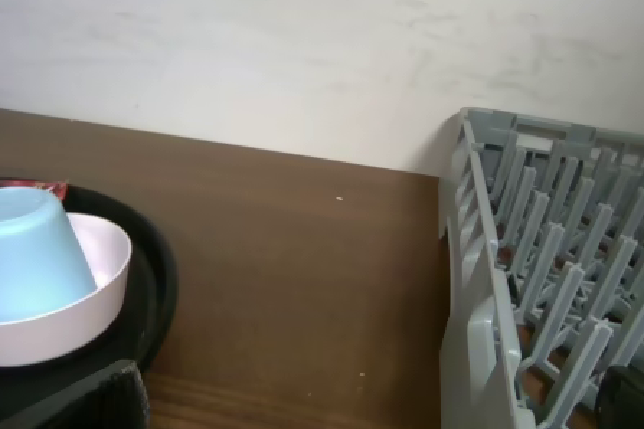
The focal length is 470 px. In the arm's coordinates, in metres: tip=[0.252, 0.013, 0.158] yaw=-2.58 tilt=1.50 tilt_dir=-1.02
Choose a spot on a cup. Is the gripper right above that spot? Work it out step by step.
Cup: pixel (18, 261)
Going straight down, the gripper lands: below the picture
Gap right in the picture ≈ -0.189 m
Gap up in the picture ≈ 0.151 m
Picture right, in the arm's axes = (cos(yaw), sin(yaw)) = (cos(-2.58), sin(-2.58)) = (-0.846, -0.533)
Picture up, in the arm's axes = (-sin(yaw), cos(yaw)) = (0.533, -0.846)
Move = gap right × picture right + gap up × picture up = -0.189 × (-0.846, -0.533) + 0.151 × (0.533, -0.846) = (0.240, -0.027) m
Target = tip + move = (0.252, 0.013) + (0.240, -0.027) = (0.492, -0.014) m
Distance to move = √(0.240² + (-0.027)²) = 0.242 m
Lined up (within 0.02 m)? 0.242 ≥ 0.02, so no
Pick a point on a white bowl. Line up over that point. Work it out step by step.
White bowl: pixel (25, 341)
Going straight down, the gripper lands: below the picture
Gap right in the picture ≈ -0.184 m
Gap up in the picture ≈ 0.134 m
Picture right, in the arm's axes = (cos(yaw), sin(yaw)) = (cos(-2.58), sin(-2.58)) = (-0.846, -0.533)
Picture up, in the arm's axes = (-sin(yaw), cos(yaw)) = (0.533, -0.846)
Move = gap right × picture right + gap up × picture up = -0.184 × (-0.846, -0.533) + 0.134 × (0.533, -0.846) = (0.227, -0.015) m
Target = tip + move = (0.252, 0.013) + (0.227, -0.015) = (0.479, -0.002) m
Distance to move = √(0.227² + (-0.015)²) = 0.227 m
Lined up to begin with (within 0.02 m)? 0.227 ≥ 0.02, so no
